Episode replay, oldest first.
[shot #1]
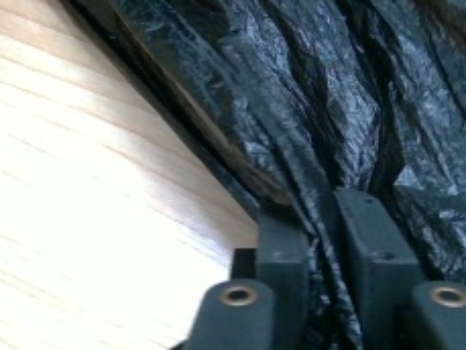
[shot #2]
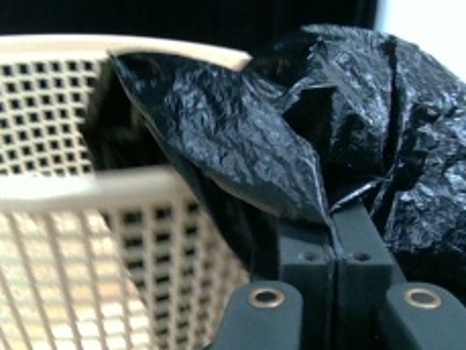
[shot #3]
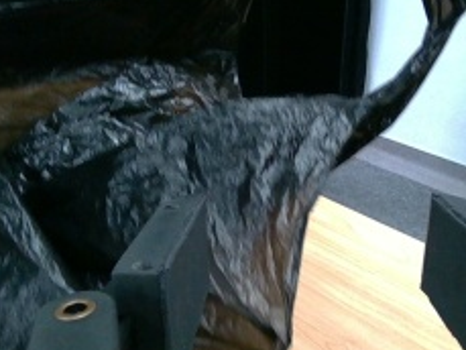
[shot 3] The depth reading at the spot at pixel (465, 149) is 178.3 centimeters.
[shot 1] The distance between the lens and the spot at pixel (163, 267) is 11.3 centimeters.
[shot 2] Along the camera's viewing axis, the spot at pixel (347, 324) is 7.9 centimeters out.
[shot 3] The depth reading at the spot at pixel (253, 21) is 164.5 centimeters.
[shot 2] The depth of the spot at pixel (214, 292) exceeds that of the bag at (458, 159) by 5.9 centimeters.
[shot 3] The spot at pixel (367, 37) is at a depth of 185.9 centimeters.
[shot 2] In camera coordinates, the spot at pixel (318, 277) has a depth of 7.9 centimeters.
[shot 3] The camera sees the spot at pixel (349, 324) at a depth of 45.2 centimeters.
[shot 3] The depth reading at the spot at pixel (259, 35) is 166.3 centimeters.
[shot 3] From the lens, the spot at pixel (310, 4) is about 151.8 centimeters away.
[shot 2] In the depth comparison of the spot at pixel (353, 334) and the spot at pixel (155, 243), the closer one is the spot at pixel (353, 334).
